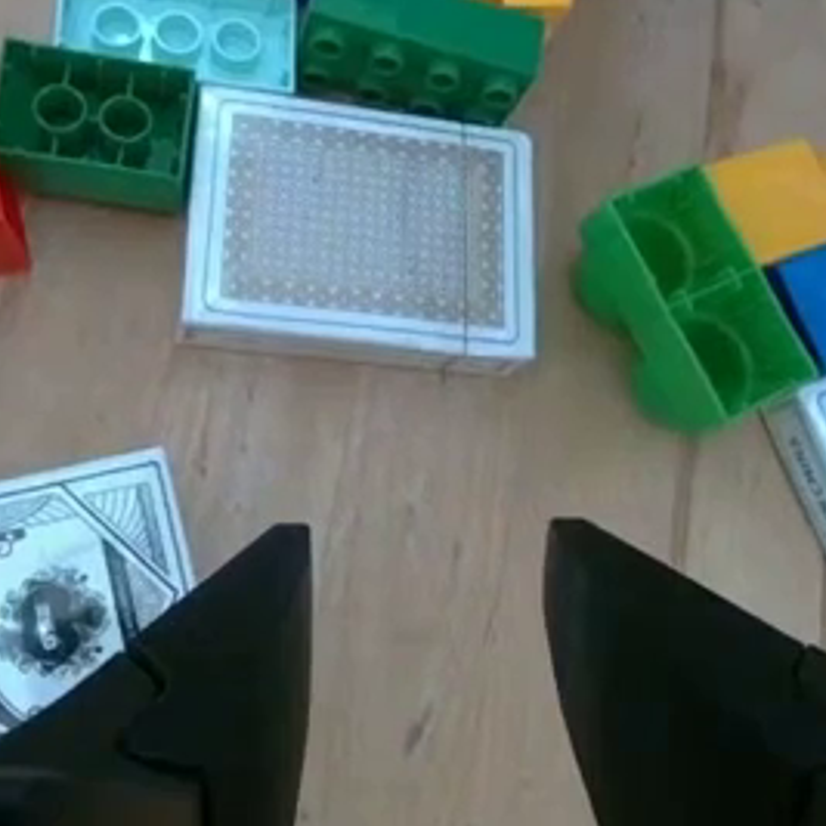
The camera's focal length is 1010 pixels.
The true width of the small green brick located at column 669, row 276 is 3.5 cm.
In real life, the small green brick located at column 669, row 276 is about 6.2 cm long.
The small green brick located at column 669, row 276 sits 25.7 cm from the camera.
